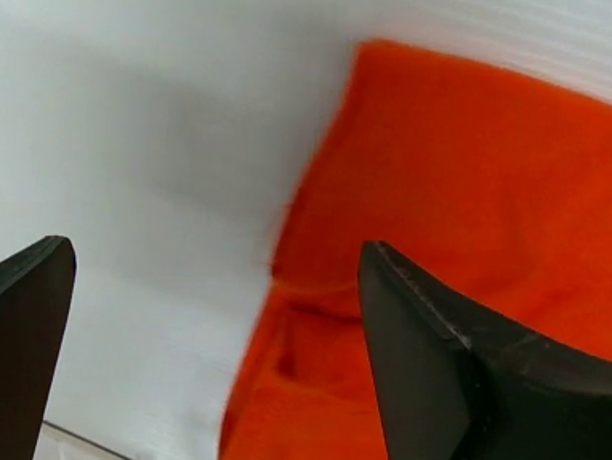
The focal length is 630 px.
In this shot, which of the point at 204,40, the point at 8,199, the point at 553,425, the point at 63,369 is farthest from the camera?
the point at 63,369

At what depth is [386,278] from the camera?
125 millimetres

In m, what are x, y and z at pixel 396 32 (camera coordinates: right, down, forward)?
(0.026, -0.057, 0.181)

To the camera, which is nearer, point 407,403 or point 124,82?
point 407,403

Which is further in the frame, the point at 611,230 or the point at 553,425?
the point at 611,230

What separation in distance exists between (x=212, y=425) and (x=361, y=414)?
78mm

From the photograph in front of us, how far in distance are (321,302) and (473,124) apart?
8.9cm

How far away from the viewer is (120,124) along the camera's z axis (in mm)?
217

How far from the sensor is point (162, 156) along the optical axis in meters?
0.221

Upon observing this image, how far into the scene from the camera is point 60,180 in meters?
0.237

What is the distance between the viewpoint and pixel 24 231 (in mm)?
256

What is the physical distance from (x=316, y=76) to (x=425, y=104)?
0.034m

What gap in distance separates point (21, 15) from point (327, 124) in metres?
0.110

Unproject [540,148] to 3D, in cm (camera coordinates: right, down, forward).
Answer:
(6.9, -2.4, 19.2)

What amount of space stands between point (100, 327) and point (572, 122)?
207mm

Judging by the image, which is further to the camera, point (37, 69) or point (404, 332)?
point (37, 69)

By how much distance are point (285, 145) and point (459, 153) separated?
0.055 metres

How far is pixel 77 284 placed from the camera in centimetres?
26.7

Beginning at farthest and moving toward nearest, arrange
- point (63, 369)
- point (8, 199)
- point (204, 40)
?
point (63, 369) > point (8, 199) > point (204, 40)

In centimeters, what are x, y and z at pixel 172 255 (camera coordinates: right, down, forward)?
(-5.3, 1.0, 24.7)

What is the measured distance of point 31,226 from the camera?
0.254 meters

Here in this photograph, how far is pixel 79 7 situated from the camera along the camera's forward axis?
0.638 ft

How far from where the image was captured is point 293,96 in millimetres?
198
